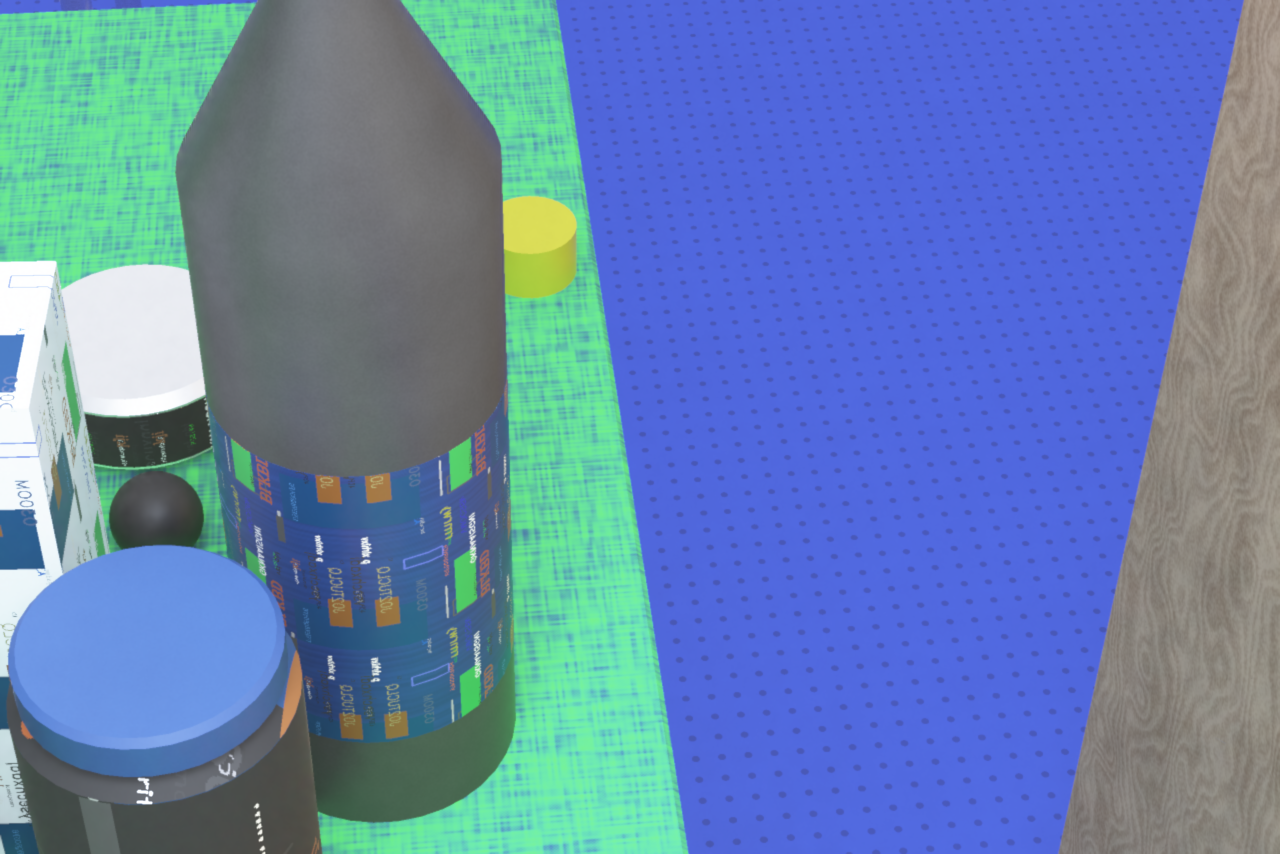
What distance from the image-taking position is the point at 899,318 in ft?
7.98

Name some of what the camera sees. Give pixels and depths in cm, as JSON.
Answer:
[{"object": "ball", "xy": [156, 512], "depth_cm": 85.3}]

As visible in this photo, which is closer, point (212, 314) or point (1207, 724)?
point (212, 314)

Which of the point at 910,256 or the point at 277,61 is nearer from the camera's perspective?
the point at 277,61

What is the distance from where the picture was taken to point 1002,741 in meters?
2.04

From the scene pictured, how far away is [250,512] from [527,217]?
303 mm

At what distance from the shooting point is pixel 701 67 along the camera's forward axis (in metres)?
2.74

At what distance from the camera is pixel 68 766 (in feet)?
2.08

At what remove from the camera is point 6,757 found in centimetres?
73.8

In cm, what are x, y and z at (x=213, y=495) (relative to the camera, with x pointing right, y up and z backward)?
(-15.6, -2.5, -90.1)

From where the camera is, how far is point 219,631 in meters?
0.65

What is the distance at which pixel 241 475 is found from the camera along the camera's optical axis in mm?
705

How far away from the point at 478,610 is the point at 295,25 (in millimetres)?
207

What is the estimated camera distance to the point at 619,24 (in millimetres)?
2801

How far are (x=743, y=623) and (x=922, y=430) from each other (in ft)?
1.00

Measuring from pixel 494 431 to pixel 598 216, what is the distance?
184.2 centimetres

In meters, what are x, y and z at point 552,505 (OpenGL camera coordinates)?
(-0.032, -0.029, -0.900)

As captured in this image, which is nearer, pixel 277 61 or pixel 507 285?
pixel 277 61
